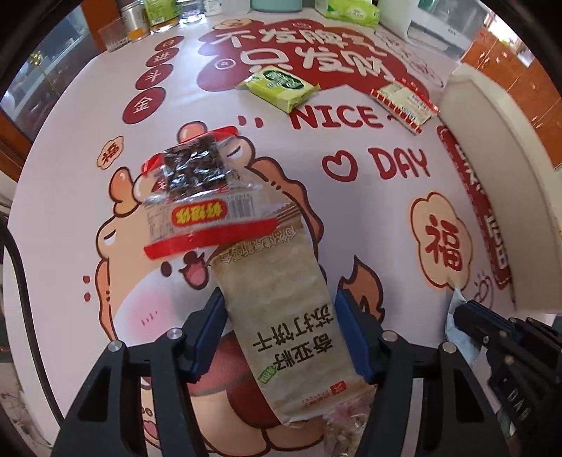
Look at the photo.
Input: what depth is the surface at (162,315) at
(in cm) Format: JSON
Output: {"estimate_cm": 11.9}
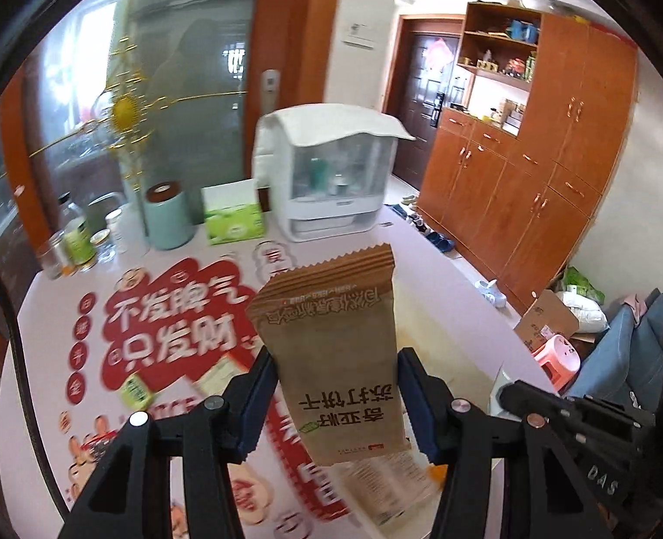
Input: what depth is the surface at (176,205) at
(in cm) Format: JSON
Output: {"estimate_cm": 49.6}
